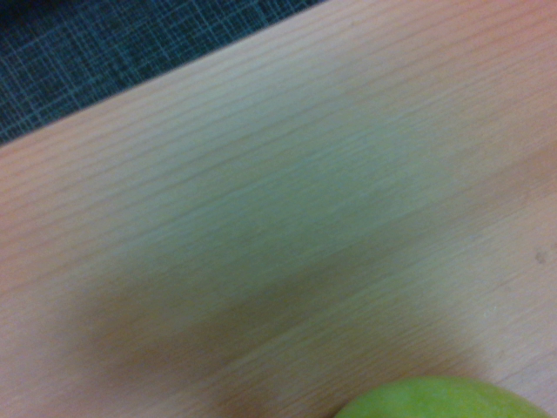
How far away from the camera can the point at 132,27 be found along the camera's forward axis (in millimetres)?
555

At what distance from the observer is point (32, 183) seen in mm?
146

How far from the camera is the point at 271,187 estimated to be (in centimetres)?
15.5

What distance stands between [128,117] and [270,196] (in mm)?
46

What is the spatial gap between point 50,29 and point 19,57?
43mm

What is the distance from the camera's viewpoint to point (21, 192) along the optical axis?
146 mm

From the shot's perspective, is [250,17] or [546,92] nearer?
[546,92]

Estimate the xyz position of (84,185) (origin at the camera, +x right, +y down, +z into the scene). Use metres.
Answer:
(-0.054, -0.007, 0.148)

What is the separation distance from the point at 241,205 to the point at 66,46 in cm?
47.6

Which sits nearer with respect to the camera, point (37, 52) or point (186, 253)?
point (186, 253)

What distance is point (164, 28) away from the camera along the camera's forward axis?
0.559 meters

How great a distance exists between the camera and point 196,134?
0.497 feet

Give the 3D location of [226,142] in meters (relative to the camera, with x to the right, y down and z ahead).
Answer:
(-0.015, -0.020, 0.153)

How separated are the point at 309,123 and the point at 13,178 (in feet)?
0.275

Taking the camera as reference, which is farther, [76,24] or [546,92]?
[76,24]

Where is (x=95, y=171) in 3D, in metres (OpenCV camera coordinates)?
(-0.051, -0.011, 0.148)

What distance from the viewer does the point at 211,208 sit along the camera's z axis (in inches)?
6.01

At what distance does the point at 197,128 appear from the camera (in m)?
0.152

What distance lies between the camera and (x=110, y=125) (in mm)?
148

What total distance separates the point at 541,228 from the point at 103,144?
0.435ft
